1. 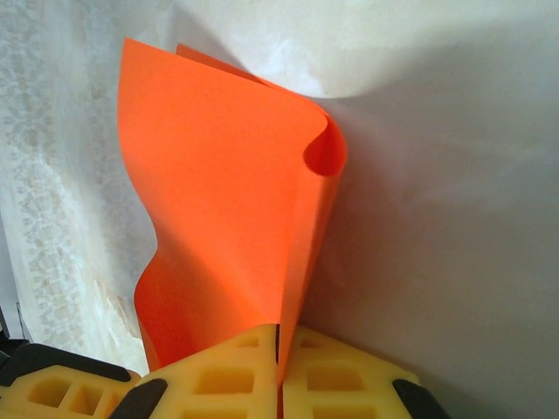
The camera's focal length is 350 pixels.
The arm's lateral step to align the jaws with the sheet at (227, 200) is 1.5 centimeters to the left.
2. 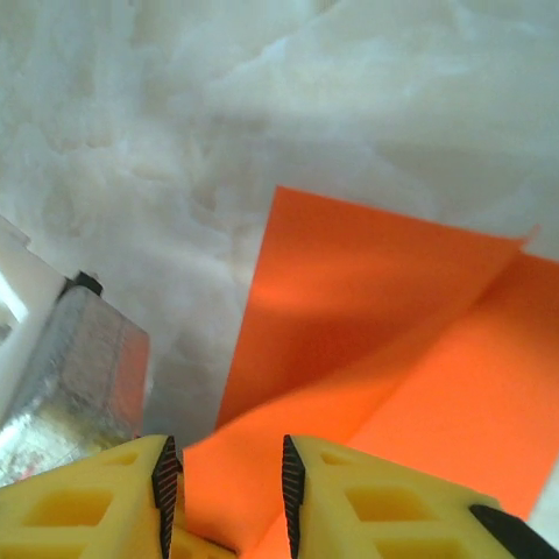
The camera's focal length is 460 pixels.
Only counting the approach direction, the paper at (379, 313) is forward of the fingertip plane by 5.3 centimeters.
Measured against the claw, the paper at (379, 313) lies right.
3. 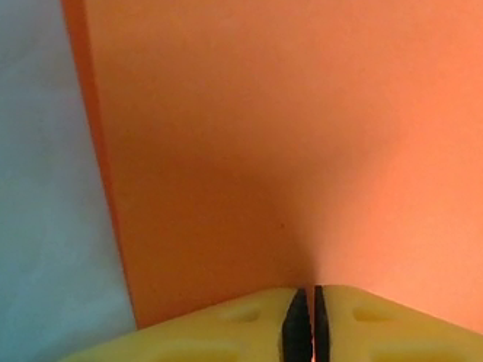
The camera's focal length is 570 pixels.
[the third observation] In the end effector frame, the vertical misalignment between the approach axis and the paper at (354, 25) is 4.4 centimeters up.
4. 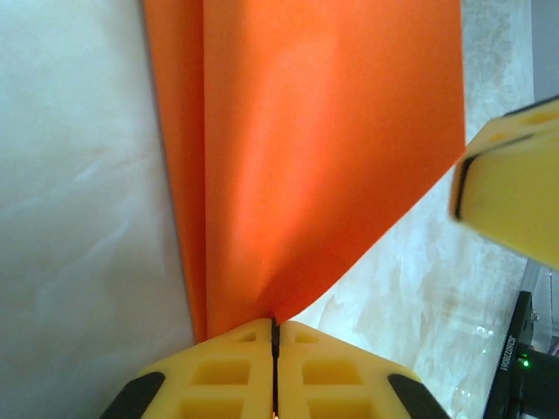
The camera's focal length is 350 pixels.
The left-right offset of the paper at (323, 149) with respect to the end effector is 1.3 centimeters to the right.
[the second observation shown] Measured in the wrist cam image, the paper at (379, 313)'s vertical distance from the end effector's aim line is 0.4 centimeters up.
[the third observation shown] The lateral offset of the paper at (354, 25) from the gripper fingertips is 0.7 centimeters to the right.
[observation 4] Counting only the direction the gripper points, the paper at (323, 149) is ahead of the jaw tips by 2.3 centimeters.
